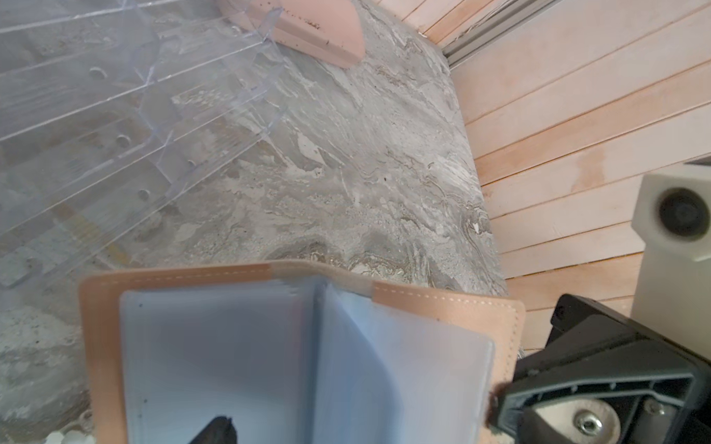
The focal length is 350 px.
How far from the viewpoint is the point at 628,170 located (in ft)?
1.80

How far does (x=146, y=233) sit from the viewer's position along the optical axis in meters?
0.21

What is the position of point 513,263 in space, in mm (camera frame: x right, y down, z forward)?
(314, 78, 674)

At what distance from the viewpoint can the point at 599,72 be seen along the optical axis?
56.2 cm

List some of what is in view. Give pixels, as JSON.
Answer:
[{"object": "clear acrylic slotted rack", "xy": [46, 72]}]

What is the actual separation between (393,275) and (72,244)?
0.27 m

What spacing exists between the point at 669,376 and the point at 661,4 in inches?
24.93

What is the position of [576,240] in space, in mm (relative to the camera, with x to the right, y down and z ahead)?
(398, 32, 602)

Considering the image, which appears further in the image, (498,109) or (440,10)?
(498,109)

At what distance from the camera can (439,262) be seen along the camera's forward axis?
17.90 inches

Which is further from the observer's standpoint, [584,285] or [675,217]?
[584,285]

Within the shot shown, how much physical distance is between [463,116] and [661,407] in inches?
25.77

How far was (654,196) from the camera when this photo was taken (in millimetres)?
137

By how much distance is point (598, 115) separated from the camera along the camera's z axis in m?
0.57

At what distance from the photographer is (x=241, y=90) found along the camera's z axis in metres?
0.29

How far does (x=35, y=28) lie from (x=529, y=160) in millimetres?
667

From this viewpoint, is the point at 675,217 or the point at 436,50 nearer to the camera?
the point at 675,217

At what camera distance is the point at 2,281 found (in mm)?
167
